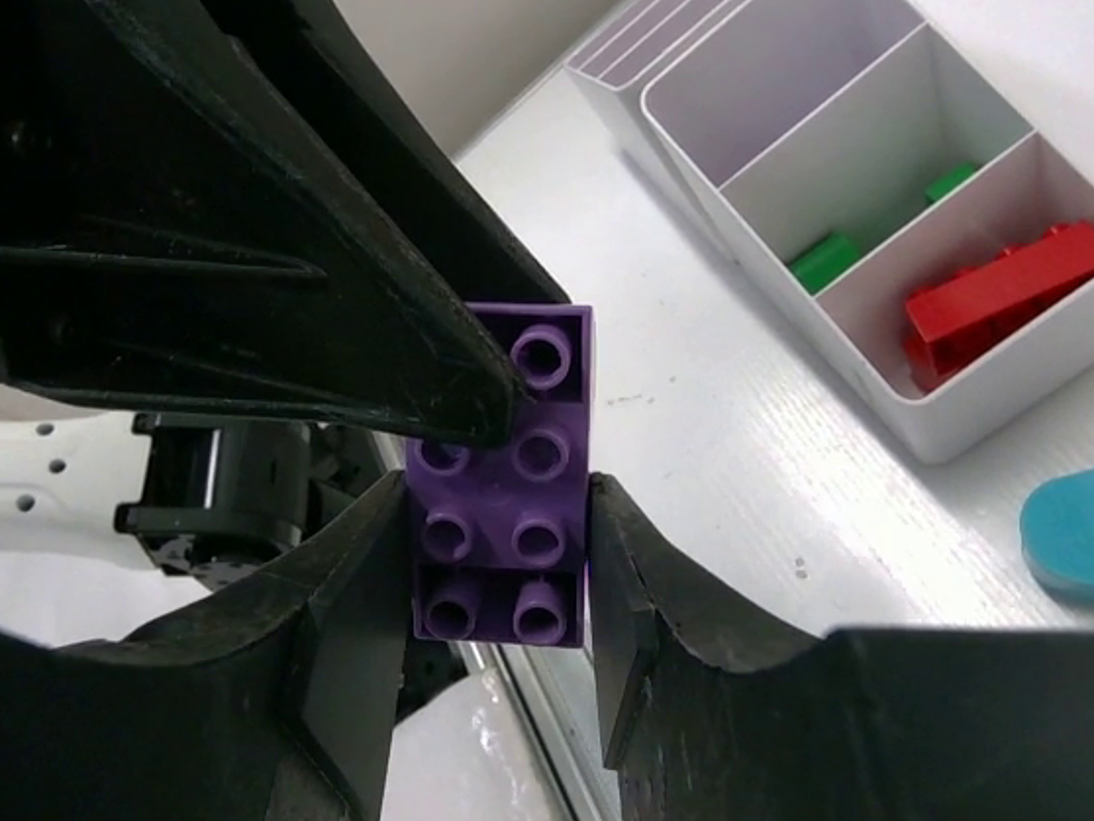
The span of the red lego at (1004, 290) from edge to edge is 2.5 cm.
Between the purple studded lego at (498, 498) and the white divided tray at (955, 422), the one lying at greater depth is the white divided tray.
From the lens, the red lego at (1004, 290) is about 26.5 cm away.
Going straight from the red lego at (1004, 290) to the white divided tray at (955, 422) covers 5.1 cm.
